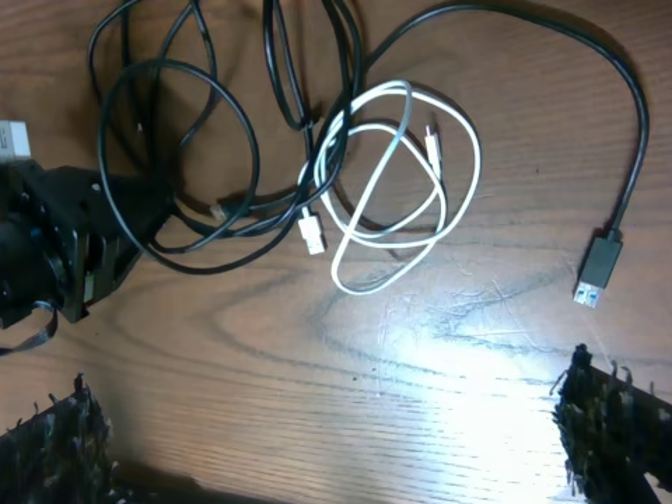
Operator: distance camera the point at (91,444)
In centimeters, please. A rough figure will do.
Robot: 9 cm or so.
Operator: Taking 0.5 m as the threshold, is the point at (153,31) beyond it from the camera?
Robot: no
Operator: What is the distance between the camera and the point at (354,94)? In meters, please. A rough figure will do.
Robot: 0.29 m or so.
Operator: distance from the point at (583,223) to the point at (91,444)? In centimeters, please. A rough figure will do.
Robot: The distance is about 26 cm.
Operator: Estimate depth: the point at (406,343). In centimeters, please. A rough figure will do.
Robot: It's roughly 31 cm from the lens.
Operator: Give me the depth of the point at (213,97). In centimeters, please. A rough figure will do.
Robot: The camera is 32 cm from the point at (213,97).
